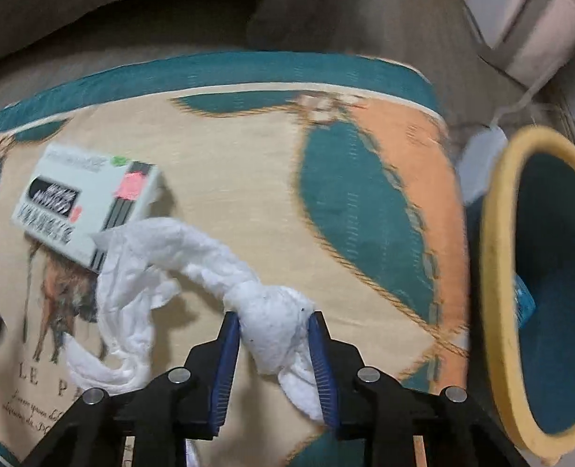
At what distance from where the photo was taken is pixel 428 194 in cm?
16.3

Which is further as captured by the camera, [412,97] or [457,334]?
[412,97]

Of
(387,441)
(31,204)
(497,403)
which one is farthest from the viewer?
(31,204)

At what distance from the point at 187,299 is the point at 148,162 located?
0.314 feet

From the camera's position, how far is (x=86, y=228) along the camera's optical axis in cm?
14.1

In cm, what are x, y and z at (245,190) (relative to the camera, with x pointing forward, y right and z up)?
(16.6, -2.4, 2.5)

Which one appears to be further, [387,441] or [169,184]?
[169,184]

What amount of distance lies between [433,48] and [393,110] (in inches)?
24.85

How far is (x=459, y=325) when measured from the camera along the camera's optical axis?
0.458 feet

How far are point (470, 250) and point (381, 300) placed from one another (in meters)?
0.07

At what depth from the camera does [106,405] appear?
0.184 feet

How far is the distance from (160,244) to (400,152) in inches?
5.94

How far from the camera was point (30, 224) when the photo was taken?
0.14 metres

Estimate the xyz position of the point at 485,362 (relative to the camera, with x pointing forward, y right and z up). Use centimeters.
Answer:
(11.7, 10.8, -6.7)

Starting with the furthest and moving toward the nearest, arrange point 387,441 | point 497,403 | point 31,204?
1. point 31,204
2. point 497,403
3. point 387,441

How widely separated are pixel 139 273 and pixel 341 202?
0.11m

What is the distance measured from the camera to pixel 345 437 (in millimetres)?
62

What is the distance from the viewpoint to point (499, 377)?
10.4 cm

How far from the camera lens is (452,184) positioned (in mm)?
167

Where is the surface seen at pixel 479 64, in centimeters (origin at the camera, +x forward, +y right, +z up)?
(56.2, 53.1, 47.6)

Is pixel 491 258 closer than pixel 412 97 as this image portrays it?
Yes

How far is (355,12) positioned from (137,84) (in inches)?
27.25

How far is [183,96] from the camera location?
0.18m
